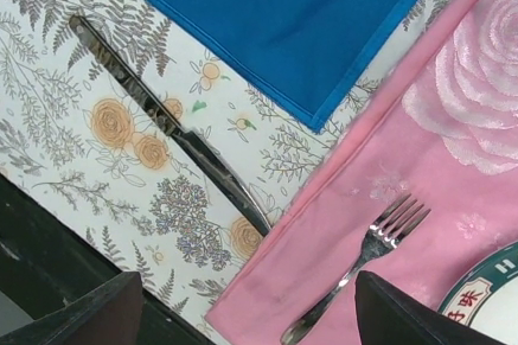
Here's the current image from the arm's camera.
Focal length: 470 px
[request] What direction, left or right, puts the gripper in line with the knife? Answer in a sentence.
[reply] With respect to the fingers, the knife is located on the left.
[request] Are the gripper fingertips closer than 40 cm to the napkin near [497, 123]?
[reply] yep
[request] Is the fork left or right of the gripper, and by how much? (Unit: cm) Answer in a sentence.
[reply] The side offset from the fingertips to the fork works out to 10.1 cm right.
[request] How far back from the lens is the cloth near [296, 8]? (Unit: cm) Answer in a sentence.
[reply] The estimated depth of the cloth near [296, 8] from the camera is 29.6 cm.
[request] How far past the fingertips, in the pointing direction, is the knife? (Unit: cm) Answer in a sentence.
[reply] Ignoring sideways offset, the knife is ahead of the fingertips along the approach axis by 18.7 cm.
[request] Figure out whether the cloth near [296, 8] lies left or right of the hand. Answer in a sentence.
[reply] In this image, the cloth near [296, 8] sits on the gripper's right.
